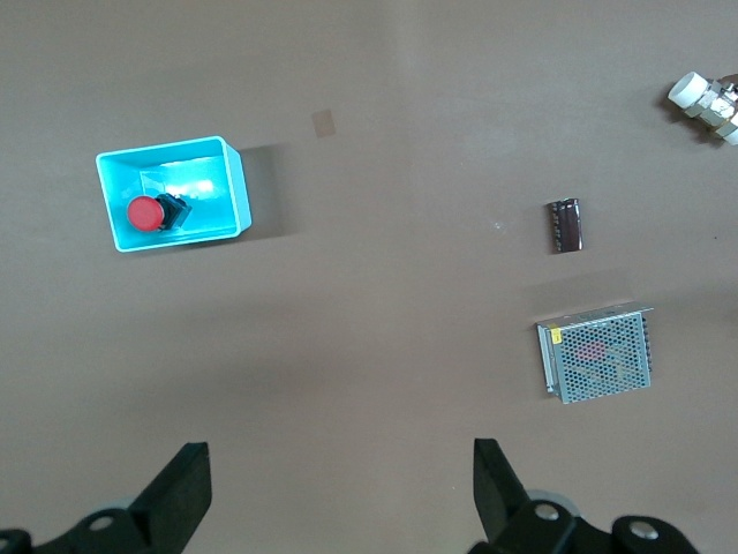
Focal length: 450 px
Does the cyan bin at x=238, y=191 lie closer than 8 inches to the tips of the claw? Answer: no
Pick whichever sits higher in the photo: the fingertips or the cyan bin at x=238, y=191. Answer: the cyan bin at x=238, y=191
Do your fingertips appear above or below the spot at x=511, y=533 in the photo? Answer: above
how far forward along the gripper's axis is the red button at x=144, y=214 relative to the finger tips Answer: 12.8 inches
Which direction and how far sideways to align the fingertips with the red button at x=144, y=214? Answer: 9.3 inches to the left
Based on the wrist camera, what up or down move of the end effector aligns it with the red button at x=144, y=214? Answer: 4.2 inches up
